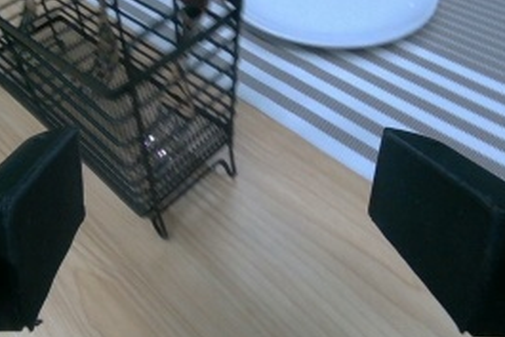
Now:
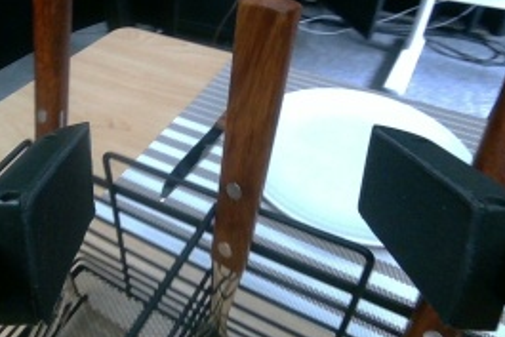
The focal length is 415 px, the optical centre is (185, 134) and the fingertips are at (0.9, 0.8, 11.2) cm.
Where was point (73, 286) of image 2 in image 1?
[50, 29]
